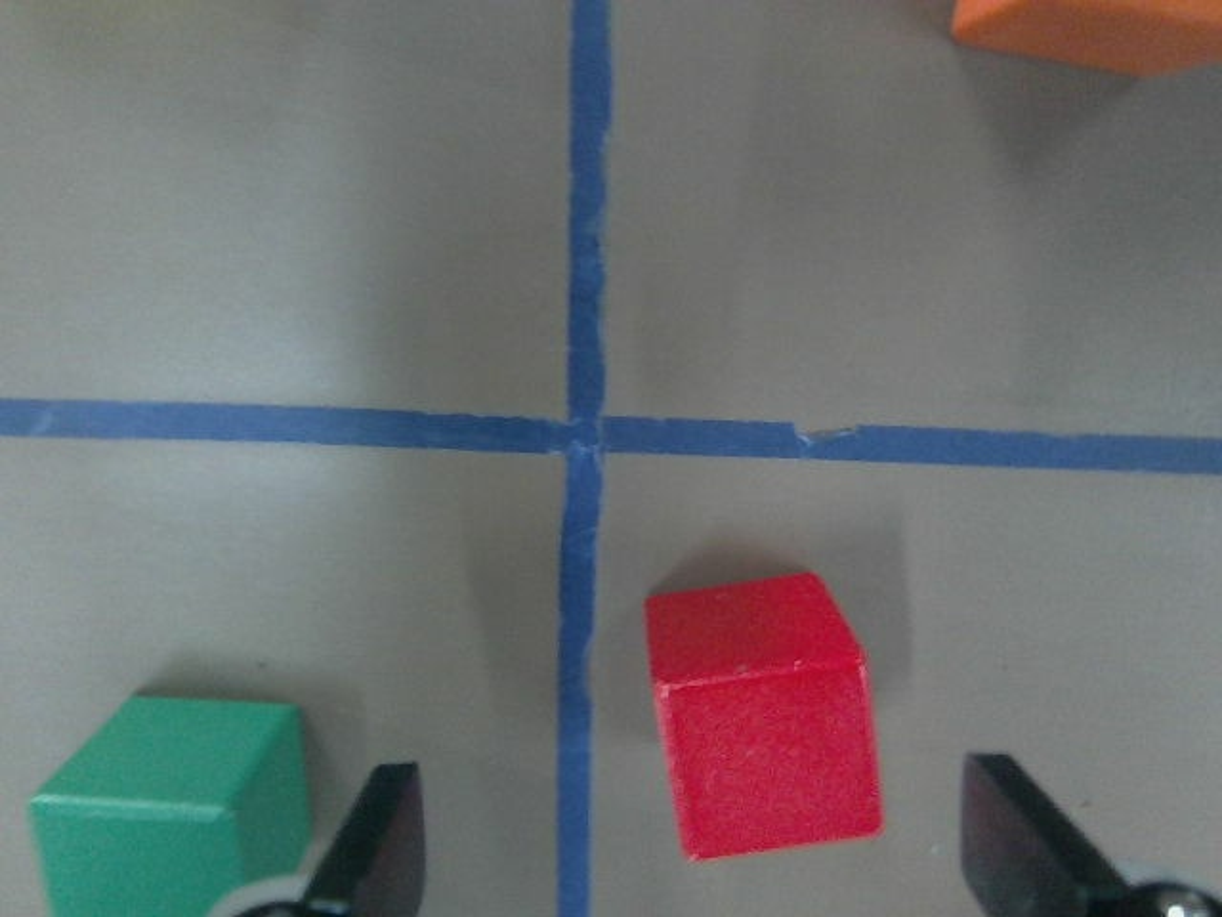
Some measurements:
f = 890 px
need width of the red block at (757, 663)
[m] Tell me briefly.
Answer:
I'd estimate 0.048m.
